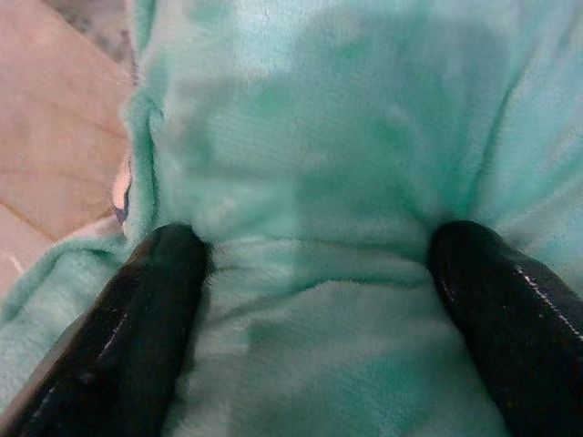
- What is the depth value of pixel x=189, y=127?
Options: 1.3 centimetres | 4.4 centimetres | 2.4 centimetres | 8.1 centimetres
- 8.1 centimetres
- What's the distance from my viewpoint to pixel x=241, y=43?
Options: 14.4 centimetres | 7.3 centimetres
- 7.3 centimetres
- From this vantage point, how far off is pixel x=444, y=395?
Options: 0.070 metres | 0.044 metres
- 0.070 metres
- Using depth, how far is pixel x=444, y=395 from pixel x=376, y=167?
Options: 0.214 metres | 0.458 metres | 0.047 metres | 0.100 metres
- 0.047 metres
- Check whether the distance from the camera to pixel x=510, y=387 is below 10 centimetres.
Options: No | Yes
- Yes
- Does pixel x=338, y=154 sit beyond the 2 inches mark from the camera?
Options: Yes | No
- Yes
